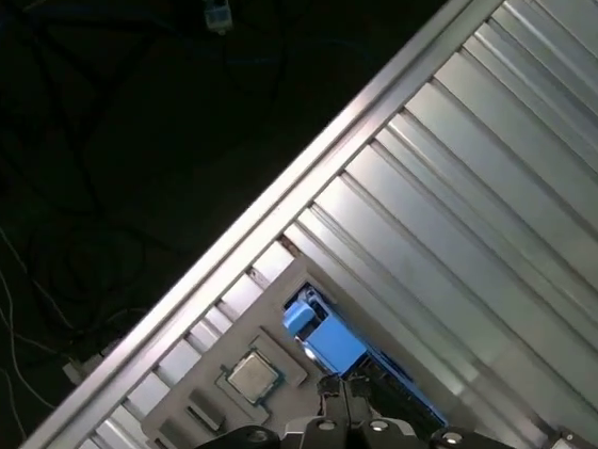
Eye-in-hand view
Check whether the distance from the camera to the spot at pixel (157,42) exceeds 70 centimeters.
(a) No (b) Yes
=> (b)
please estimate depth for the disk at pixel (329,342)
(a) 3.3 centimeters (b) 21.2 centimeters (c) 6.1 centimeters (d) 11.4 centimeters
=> (b)
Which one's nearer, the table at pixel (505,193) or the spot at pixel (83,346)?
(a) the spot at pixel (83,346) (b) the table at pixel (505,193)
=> (b)
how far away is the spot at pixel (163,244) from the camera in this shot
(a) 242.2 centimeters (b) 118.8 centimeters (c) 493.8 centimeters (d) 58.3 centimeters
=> (b)
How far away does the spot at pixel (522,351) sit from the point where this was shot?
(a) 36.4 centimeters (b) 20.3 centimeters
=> (a)
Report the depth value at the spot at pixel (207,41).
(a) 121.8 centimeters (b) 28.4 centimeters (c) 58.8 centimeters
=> (a)
